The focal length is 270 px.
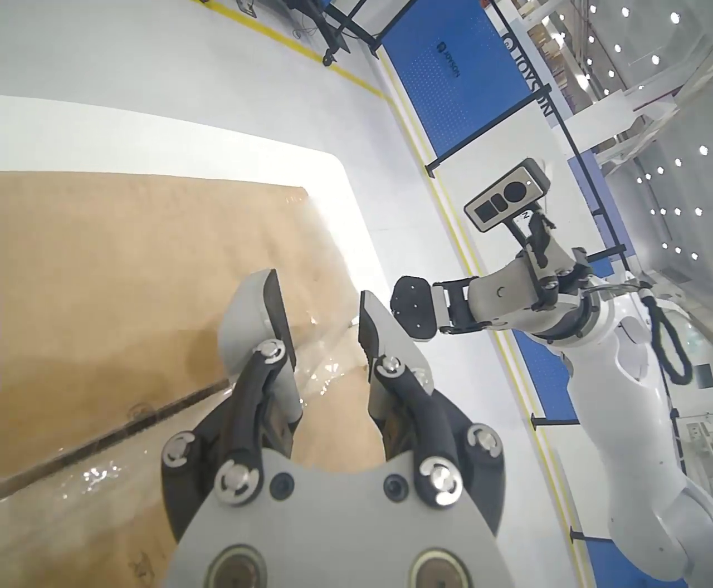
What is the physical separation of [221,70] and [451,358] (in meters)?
2.29

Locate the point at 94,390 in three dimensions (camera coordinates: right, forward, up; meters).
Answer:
(-0.095, 0.098, -0.035)

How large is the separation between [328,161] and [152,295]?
0.50 m

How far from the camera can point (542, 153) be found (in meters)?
2.05

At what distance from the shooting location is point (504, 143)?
2.21 m

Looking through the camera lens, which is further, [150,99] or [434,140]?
[434,140]

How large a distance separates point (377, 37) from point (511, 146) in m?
1.89

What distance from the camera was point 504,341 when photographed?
8.617ft

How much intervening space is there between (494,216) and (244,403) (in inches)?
10.40

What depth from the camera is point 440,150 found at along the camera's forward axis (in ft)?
8.51

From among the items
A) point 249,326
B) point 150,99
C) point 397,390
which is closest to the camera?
point 397,390

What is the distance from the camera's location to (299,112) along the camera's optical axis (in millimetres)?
1616

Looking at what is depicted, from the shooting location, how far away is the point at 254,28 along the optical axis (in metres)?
1.55

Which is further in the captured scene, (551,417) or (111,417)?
(551,417)

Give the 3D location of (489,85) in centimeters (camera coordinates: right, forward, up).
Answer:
(128.4, 217.3, 183.6)

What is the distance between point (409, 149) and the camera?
8.559ft

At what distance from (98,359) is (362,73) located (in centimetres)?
319.4

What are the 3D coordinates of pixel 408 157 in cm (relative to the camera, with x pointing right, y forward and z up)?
(64.8, 253.3, 135.6)

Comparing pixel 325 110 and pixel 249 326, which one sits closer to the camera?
pixel 249 326

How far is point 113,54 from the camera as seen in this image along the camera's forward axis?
3.031 feet

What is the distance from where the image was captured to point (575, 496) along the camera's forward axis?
2.52 metres

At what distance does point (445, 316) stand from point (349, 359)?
97mm

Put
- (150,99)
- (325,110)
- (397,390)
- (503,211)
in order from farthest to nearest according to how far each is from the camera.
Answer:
(325,110) > (150,99) > (503,211) > (397,390)
